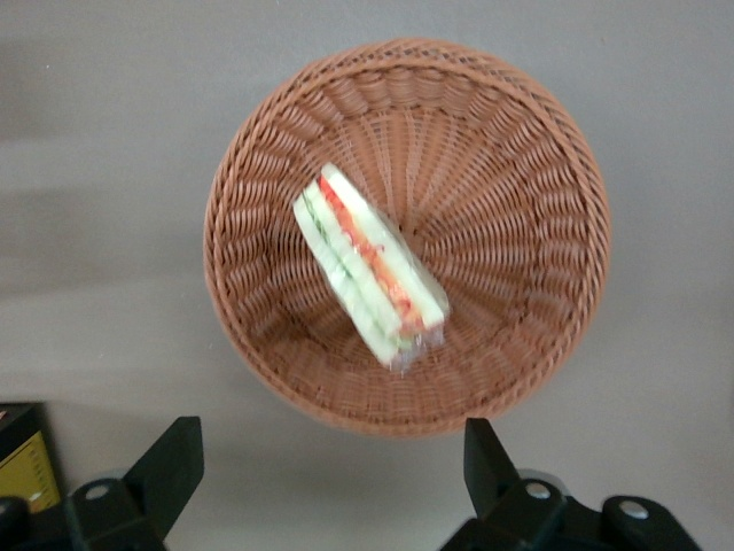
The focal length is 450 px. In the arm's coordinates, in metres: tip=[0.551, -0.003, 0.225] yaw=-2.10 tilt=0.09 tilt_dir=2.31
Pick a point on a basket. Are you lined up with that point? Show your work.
Basket: at (447, 137)
Going straight down, the gripper lands at: (353, 322)
Gap right in the picture ≈ 0.068 m
Gap up in the picture ≈ 0.114 m
Picture right, in the arm's axes = (cos(yaw), sin(yaw)) = (cos(-2.10), sin(-2.10)) = (-0.505, -0.863)
Picture up, in the arm's axes = (-sin(yaw), cos(yaw)) = (0.863, -0.505)
Move = gap right × picture right + gap up × picture up = 0.068 × (-0.505, -0.863) + 0.114 × (0.863, -0.505) = (0.064, -0.116) m
Target = tip + move = (0.551, -0.003) + (0.064, -0.116) = (0.615, -0.119) m
Length of the move = √(0.064² + (-0.116)²) = 0.132 m
Lined up (within 0.02 m)? 0.132 ≥ 0.02, so no
